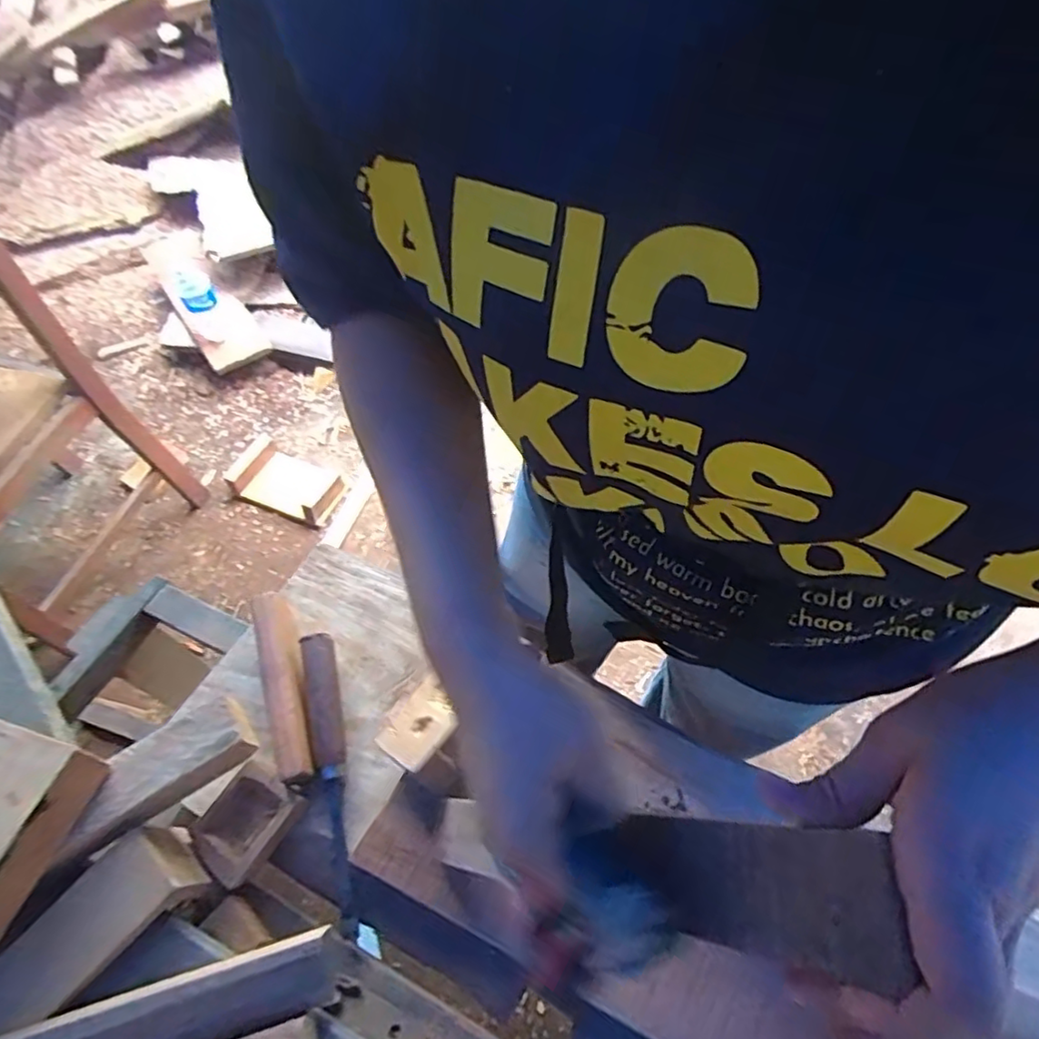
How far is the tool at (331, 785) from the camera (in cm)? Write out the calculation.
Edges: (313, 634), (352, 942)
Actual size parallel to the image plane ≈ 27.7 cm
Size in pixels = √((352 − 313)² + (942 − 634)²) = 310 px
Focal length ≈ 620 px
Distance = focal length × actual size / size in pixels = 620 × 27.7 / 310 = 55.4 cm
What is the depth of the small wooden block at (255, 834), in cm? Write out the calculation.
Edges: (283, 783), (206, 870)
Actual size parallel to the image plane ≈ 10.1 cm
Size in pixels = √((283 − 206)² + (870 − 783)²) = 116 px
Distance = focal length × actual size / size in pixels = 620 × 10.1 / 116 = 54.0 cm
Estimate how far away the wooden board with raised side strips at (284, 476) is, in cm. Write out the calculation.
Edges: (235, 459), (332, 510)
Actual size parallel to the image plane ≈ 26.8 cm
Size in pixels = √((332 − 235)² + (510 − 459)²) = 110 px
Distance = focal length × actual size / size in pixels = 620 × 26.8 / 110 = 151.1 cm
